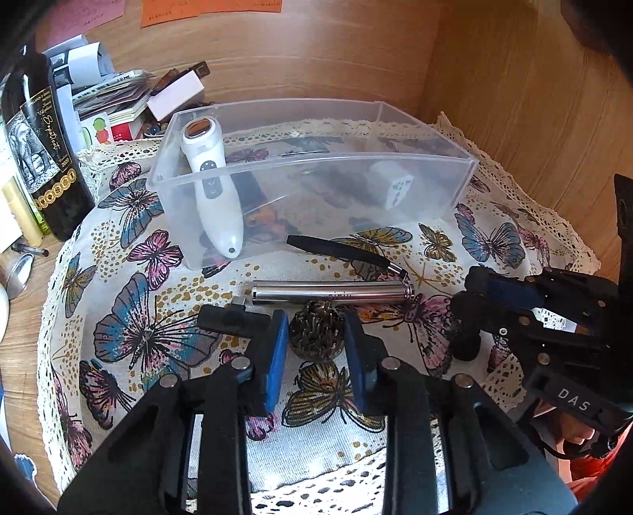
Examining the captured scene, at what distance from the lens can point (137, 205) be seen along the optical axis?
183mm

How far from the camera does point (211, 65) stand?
250 millimetres

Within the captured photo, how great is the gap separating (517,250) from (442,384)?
22.0 centimetres

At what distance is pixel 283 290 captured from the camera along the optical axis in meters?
0.144

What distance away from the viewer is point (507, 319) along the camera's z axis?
0.106 metres

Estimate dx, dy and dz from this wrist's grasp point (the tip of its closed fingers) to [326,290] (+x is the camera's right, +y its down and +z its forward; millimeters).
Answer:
(6, -14, 16)

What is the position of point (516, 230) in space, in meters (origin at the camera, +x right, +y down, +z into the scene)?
(0.237, -0.031, 0.216)

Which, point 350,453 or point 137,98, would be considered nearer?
point 350,453

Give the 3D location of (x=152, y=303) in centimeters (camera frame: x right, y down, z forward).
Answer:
(-10.7, 3.1, 13.1)

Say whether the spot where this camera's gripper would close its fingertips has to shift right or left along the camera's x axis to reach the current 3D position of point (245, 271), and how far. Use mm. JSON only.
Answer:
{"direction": "left", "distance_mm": 48}

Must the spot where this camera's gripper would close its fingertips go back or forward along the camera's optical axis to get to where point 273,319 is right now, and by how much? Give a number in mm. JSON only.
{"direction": "back", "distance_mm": 25}

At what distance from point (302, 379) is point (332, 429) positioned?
32mm

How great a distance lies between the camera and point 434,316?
153 millimetres

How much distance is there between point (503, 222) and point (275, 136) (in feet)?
0.992

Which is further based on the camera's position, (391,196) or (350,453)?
(391,196)

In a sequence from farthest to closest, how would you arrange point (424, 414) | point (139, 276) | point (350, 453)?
1. point (139, 276)
2. point (350, 453)
3. point (424, 414)

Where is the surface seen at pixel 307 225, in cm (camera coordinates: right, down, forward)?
(-0.6, -2.2, 16.8)

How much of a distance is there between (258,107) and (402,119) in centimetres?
16.8

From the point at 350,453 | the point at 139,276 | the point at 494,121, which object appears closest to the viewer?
the point at 350,453

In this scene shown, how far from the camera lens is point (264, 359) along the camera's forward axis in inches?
3.19

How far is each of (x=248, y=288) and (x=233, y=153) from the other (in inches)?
7.61

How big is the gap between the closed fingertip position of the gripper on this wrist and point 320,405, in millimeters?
47

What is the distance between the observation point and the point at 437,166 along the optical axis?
0.166 m

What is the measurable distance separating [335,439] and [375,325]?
7.3 cm

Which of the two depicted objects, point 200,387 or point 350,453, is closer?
point 200,387

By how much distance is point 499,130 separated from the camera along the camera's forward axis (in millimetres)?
259

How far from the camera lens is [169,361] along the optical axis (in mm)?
112
